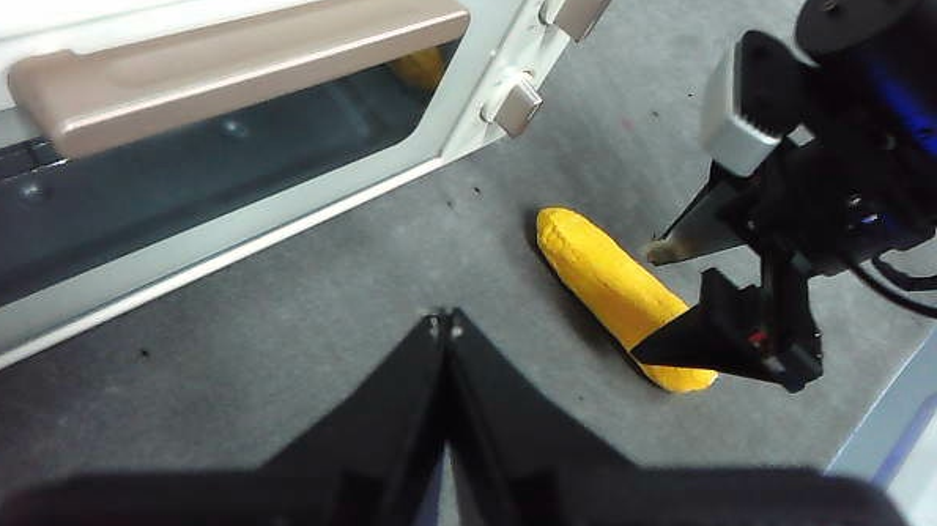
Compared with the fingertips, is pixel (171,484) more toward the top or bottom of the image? bottom
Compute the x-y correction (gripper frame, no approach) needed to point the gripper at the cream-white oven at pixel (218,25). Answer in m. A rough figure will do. 0.06 metres left and 0.04 metres up
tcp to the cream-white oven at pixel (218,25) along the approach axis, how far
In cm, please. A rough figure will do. 9 centimetres
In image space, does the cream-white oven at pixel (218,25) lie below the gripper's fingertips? no
